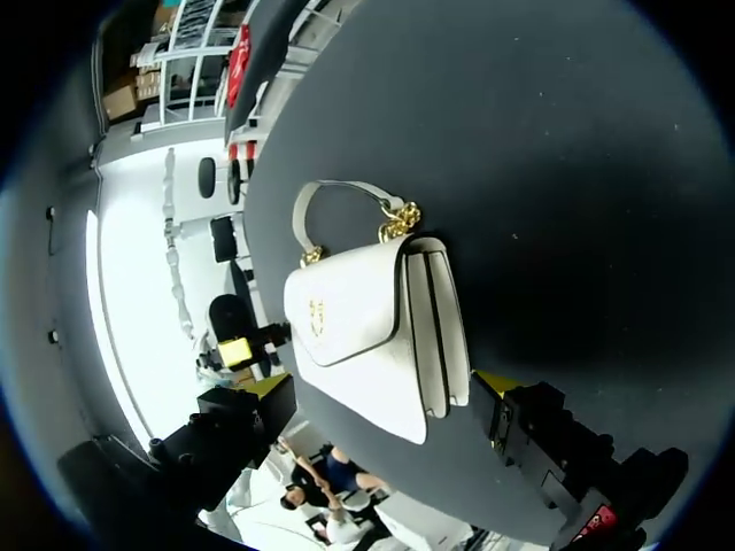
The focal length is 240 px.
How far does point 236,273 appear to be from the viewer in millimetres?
1167

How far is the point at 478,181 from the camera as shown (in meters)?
0.128

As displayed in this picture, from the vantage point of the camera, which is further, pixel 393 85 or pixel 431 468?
pixel 431 468

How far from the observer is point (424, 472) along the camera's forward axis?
0.239 metres

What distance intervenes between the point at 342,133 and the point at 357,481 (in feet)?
8.259

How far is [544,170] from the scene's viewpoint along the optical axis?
96 mm

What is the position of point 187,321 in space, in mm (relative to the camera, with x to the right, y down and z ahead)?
(-1551, 297, 1488)

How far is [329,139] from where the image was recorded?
9.02 inches

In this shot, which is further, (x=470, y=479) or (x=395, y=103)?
(x=470, y=479)

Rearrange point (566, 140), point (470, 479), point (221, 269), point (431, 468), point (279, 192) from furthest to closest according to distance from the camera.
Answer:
point (221, 269) → point (279, 192) → point (431, 468) → point (470, 479) → point (566, 140)

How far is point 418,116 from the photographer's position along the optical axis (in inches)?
5.66

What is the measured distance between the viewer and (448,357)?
157mm

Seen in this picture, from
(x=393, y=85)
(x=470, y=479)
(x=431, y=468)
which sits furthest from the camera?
(x=431, y=468)

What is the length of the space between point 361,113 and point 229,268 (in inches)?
52.23

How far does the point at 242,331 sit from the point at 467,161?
0.358 metres

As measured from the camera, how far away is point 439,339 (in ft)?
0.475

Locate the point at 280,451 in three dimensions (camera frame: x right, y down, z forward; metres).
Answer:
(-1.166, 1.947, 2.175)

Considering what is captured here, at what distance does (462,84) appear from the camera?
111mm

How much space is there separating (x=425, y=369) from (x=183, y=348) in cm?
239.1

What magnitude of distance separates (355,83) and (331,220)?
0.506 ft

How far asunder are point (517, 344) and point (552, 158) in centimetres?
11.1

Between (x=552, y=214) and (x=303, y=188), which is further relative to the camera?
(x=303, y=188)

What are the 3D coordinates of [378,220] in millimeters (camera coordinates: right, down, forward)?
(-2, -54, 202)
